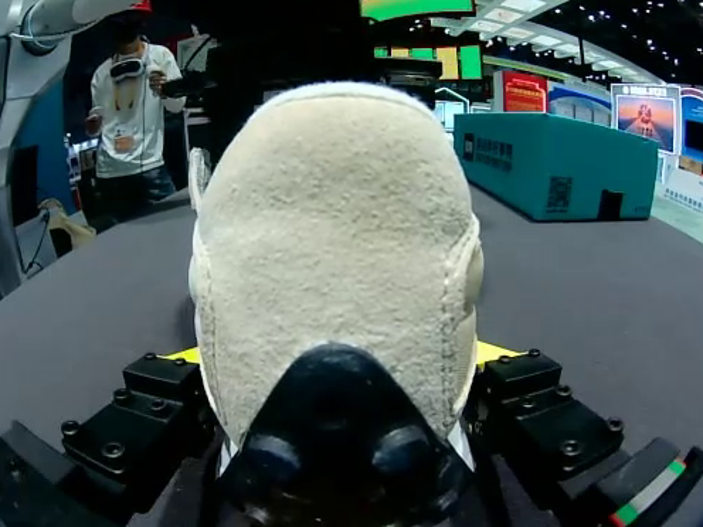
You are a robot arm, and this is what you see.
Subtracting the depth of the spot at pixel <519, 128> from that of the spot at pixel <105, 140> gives 598 millimetres.
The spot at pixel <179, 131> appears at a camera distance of 1633 millimetres.
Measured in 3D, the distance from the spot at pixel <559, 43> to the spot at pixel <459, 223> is 7600 millimetres.
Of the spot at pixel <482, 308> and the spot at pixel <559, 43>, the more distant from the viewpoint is the spot at pixel <559, 43>.
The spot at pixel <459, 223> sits 64 millimetres from the camera.
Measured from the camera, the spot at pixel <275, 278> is 59 millimetres away.
